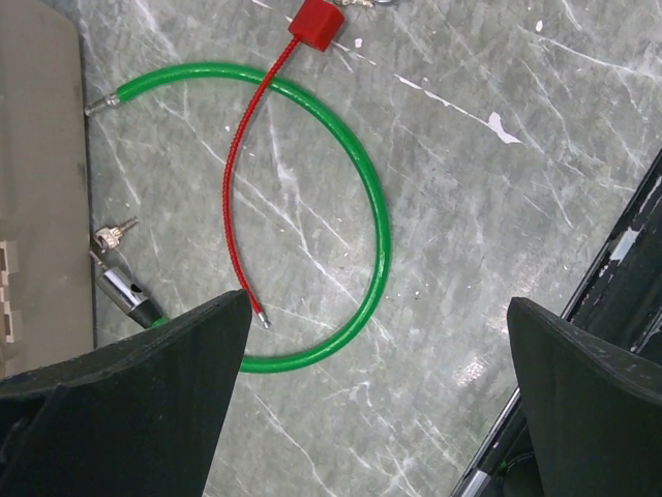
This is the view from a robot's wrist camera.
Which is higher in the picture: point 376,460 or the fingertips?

In the picture, the fingertips appear higher than point 376,460.

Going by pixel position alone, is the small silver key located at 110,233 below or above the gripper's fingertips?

In the camera image, the small silver key located at 110,233 is above the gripper's fingertips.

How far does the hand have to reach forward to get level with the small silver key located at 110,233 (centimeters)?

In the pointing direction, the distance still to close between the jaws and the small silver key located at 110,233 is 17.1 centimeters.

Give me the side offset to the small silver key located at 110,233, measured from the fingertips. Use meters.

The arm's lateral step to align the jaws with the small silver key located at 110,233 is 0.244 meters to the left.

